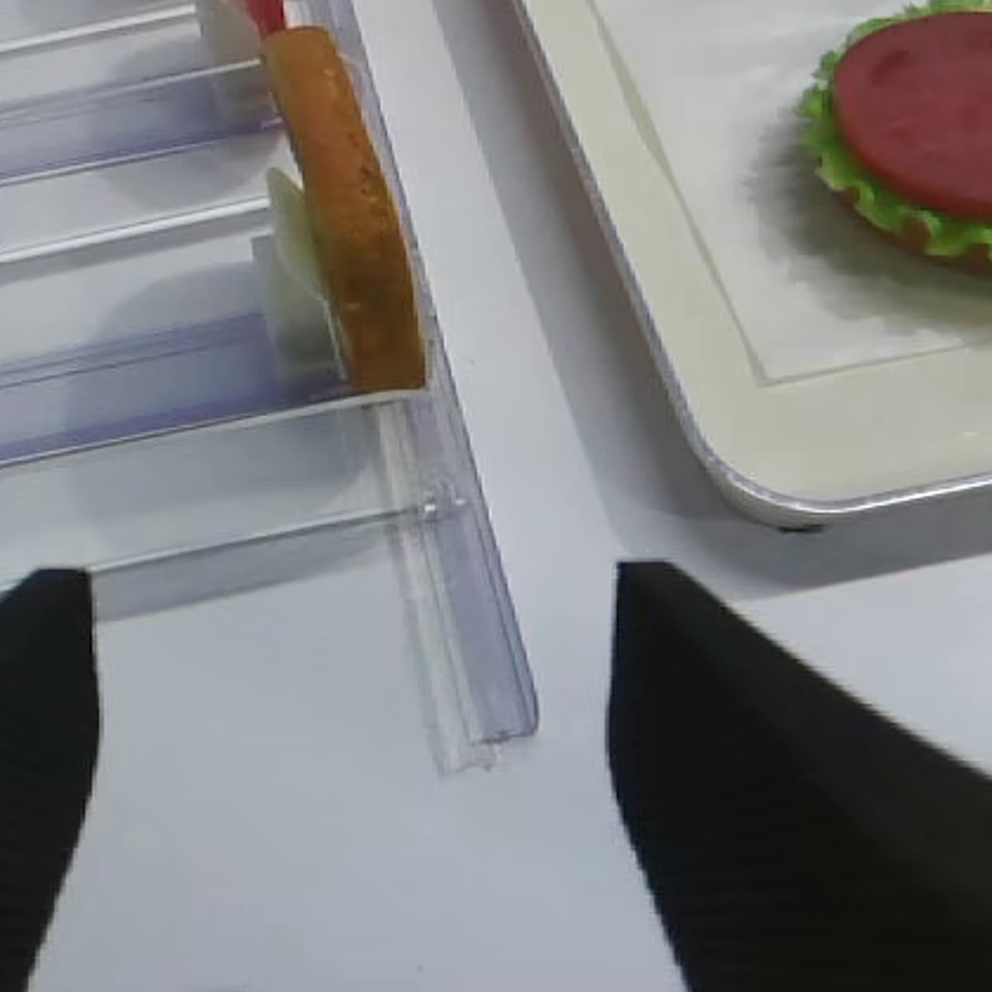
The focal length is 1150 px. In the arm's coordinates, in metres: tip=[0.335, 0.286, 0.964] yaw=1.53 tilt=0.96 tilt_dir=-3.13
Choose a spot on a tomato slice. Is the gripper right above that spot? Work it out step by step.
Tomato slice: pixel (969, 107)
Where the gripper would land: (400, 908)
Offset right in the picture ≈ 0.170 m
Offset up in the picture ≈ 0.202 m
Picture right, in the arm's axes = (cos(yaw), sin(yaw)) = (cos(1.53), sin(1.53)) = (0.041, 0.999)
Picture up, in the arm's axes = (-sin(yaw), cos(yaw)) = (-0.999, 0.041)
Move = offset right × picture right + offset up × picture up = 0.170 × (0.041, 0.999) + 0.202 × (-0.999, 0.041) = (-0.195, 0.178) m
Target = tip + move = (0.335, 0.286) + (-0.195, 0.178) = (0.140, 0.464) m
Distance to move = √((-0.195)² + 0.178²) = 0.264 m
Lined up (within 0.02 m)? 0.264 ≥ 0.02, so no
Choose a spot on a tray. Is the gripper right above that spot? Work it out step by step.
Tray: pixel (943, 419)
Where the gripper would land: (400, 908)
Offset right in the picture ≈ 0.148 m
Offset up in the picture ≈ 0.116 m
Picture right, in the arm's axes = (cos(yaw), sin(yaw)) = (cos(1.53), sin(1.53)) = (0.041, 0.999)
Picture up, in the arm's axes = (-sin(yaw), cos(yaw)) = (-0.999, 0.041)
Move = offset right × picture right + offset up × picture up = 0.148 × (0.041, 0.999) + 0.116 × (-0.999, 0.041) = (-0.110, 0.153) m
Target = tip + move = (0.335, 0.286) + (-0.110, 0.153) = (0.225, 0.439) m
Distance to move = √((-0.110)² + 0.153²) = 0.188 m
Lined up (within 0.02 m)? 0.188 ≥ 0.02, so no
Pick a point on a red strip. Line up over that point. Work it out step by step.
Red strip: pixel (265, 5)
Where the gripper would land: (400, 908)
Offset right in the picture ≈ -0.030 m
Offset up in the picture ≈ 0.242 m
Picture right, in the arm's axes = (cos(yaw), sin(yaw)) = (cos(1.53), sin(1.53)) = (0.041, 0.999)
Picture up, in the arm's axes = (-sin(yaw), cos(yaw)) = (-0.999, 0.041)
Move = offset right × picture right + offset up × picture up = -0.030 × (0.041, 0.999) + 0.242 × (-0.999, 0.041) = (-0.243, -0.020) m
Target = tip + move = (0.335, 0.286) + (-0.243, -0.020) = (0.092, 0.266) m
Distance to move = √((-0.243)² + (-0.020)²) = 0.244 m
Lined up before moving (within 0.02 m)? 0.244 ≥ 0.02, so no
